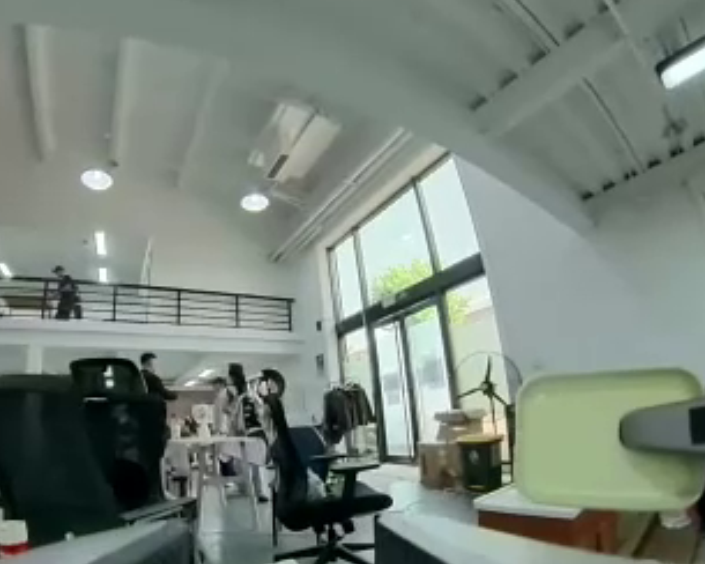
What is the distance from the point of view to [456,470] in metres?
3.206

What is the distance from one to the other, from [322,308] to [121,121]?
16.024 feet

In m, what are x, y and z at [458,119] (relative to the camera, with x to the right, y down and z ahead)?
(0.608, -0.909, 1.937)

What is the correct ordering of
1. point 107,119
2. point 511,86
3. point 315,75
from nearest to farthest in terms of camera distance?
point 315,75
point 511,86
point 107,119

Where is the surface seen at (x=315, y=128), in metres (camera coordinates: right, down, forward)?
(-0.482, -2.297, 5.091)

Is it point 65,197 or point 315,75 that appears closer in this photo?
point 315,75

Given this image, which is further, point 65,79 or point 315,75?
point 65,79

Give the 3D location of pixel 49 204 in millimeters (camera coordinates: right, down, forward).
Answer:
(-5485, -1708, 4988)

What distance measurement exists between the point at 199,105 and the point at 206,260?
296.0cm

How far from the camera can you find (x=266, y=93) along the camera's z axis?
508.2cm

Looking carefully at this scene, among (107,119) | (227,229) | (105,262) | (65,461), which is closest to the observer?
(65,461)

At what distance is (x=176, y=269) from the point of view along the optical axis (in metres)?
6.230

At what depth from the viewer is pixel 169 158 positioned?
5.912 metres

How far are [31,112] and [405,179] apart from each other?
20.523ft

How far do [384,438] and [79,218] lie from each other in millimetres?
6788

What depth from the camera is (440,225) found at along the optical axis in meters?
5.028

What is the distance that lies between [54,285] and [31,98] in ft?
10.872

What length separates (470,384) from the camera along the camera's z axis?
13.834ft

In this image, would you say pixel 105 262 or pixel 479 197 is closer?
pixel 479 197

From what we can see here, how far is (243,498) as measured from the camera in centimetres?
312.4

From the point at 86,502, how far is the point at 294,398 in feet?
21.996

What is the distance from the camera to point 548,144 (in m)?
2.363

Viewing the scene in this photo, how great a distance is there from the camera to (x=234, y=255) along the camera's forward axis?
7.040 metres
